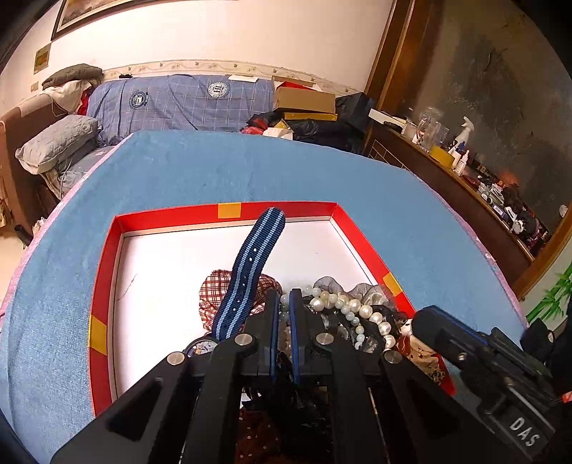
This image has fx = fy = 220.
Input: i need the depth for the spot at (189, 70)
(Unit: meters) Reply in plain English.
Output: The camera sees the spot at (189, 70) at a depth of 1.147 meters.
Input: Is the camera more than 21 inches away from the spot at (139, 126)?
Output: Yes.
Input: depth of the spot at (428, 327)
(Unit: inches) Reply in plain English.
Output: Looking through the camera, the spot at (428, 327) is about 3.6 inches away.
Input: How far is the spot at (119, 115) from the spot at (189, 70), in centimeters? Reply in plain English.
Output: In the real scene, the spot at (119, 115) and the spot at (189, 70) are separated by 60.1 centimeters, point to point.
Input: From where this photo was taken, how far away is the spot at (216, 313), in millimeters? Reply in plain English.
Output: From the viewpoint of this photo, the spot at (216, 313) is 140 millimeters away.
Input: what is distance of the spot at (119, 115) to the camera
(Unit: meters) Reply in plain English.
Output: Along the camera's viewing axis, the spot at (119, 115) is 1.005 meters out.
